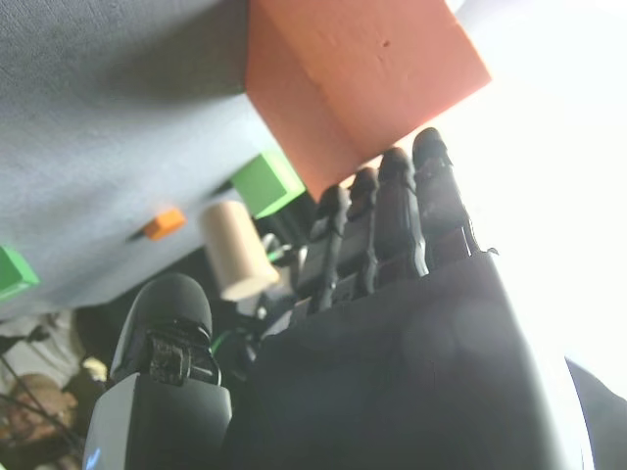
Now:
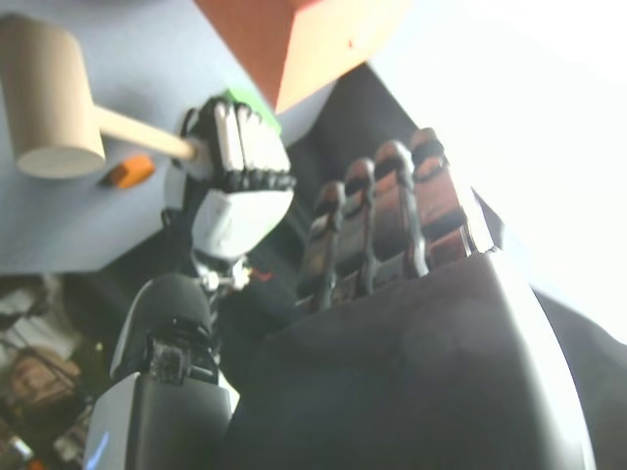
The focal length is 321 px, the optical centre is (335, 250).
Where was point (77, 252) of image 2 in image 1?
[96, 290]
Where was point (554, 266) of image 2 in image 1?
[556, 319]
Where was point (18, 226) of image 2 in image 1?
[53, 276]
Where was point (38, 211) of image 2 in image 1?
[74, 263]
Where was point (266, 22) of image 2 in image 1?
[328, 152]
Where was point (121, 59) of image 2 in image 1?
[178, 145]
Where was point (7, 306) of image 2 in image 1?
[8, 330]
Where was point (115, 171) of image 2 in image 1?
[148, 227]
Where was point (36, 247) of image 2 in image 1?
[63, 290]
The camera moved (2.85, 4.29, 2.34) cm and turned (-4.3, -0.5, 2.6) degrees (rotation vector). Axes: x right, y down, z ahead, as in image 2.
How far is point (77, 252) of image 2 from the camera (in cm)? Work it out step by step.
Match in image 1: (96, 290)
Lens distortion: small
With the camera's turn undone = (96, 290) rotated by (4.3, 0.5, -2.6) degrees = (104, 276)
Parallax in x = 104 - 77 = 27 px
Pixels from centre = 104 - 335 = -231 px
Depth = (focal length · move right - pixels from centre · move ahead) / parallax = (321 · 2.85 - (-231) · 2.34) / 27 = (914.85 - (-540.54)) / 27 = 1455.39 / 27 = 53.9 cm
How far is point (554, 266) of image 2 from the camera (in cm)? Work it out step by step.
Match in image 1: (556, 319)
Lens distortion: small
With the camera's turn undone = (556, 319) rotated by (4.3, 0.5, -2.6) degrees = (560, 284)
Parallax in y = 284 - 266 = 18 px
Pixels from centre = 284 - 250 = 34 px
Depth = (focal length · move down - pixels from centre · move ahead) / parallax = (321 · 4.29 - 34 · 2.34) / 18 = (1377.09 - 79.56) / 18 = 1297.53 / 18 = 72.1 cm
